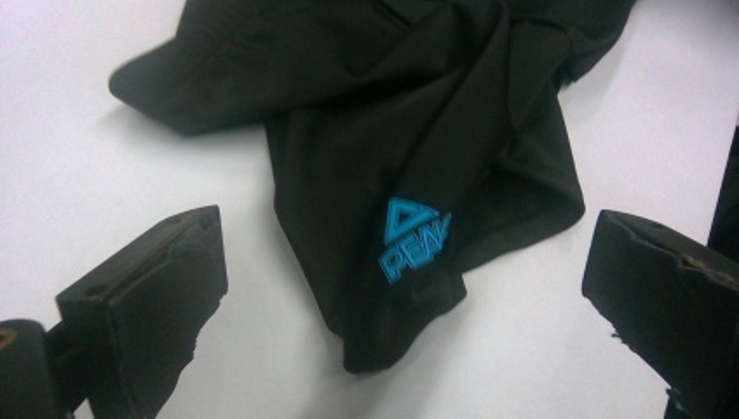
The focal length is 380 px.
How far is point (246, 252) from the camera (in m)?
0.175
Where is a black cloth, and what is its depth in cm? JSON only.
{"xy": [398, 89], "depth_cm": 20.3}
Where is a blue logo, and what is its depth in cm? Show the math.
Position in the image: (417, 229)
Endpoints: (385, 238), (439, 252)
Size in the image = √((439 − 385)² + (252 − 238)²) = 56 px
Physical size ≈ 2.0 cm
Depth = focal length × physical size ÷ size in the image = 380 × 2.0 ÷ 56 = 13.6 cm
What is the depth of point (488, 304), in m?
0.179
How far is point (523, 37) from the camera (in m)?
0.200
